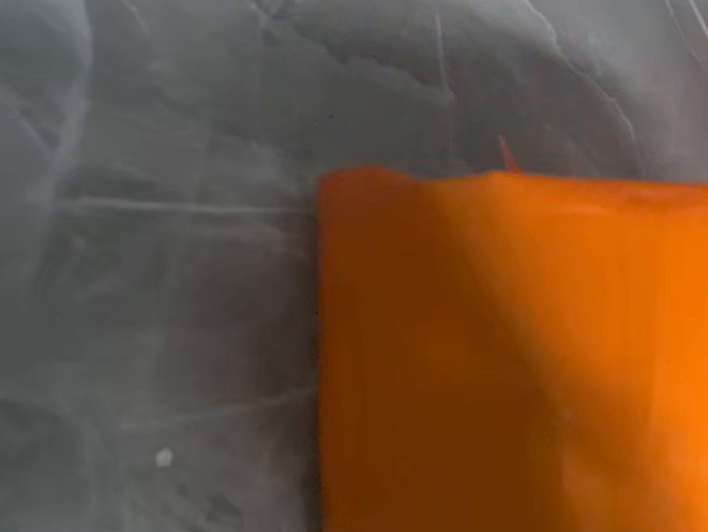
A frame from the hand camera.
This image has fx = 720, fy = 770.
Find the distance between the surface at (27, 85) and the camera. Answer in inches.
Roughly 5.4 inches from the viewpoint.
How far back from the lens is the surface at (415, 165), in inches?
It's roughly 7.5 inches from the lens.
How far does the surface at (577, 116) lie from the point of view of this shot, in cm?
Somewhere near 23.9 centimeters.
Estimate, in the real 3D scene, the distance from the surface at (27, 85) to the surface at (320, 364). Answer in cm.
Approximately 7.7 centimeters.
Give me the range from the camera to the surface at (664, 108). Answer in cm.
27.6 centimeters, roughly.
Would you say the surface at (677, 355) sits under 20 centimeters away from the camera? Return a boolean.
True
